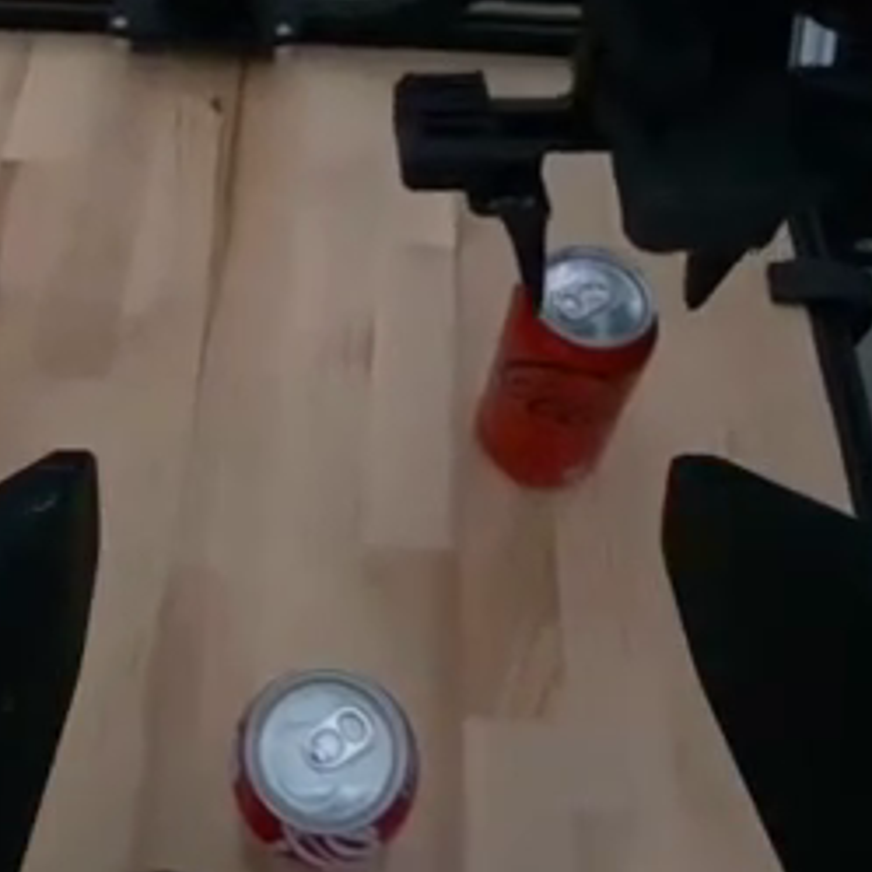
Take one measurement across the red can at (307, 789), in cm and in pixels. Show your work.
Real span ≈ 5.9 cm
Edge pixels: (236, 789), (414, 789)
Apparent span = 414 - 236 = 178 px
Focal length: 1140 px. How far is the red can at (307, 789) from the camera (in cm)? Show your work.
Depth = focal length * real span / apparent span = 1140 * 5.9 / 178 = 37.8 cm
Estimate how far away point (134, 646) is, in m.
0.520
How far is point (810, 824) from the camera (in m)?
0.084
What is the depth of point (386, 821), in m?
0.371
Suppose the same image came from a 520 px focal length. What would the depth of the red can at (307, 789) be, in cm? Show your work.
Depth = focal length * real span / apparent span = 520 * 5.9 / 178 = 17.2 cm
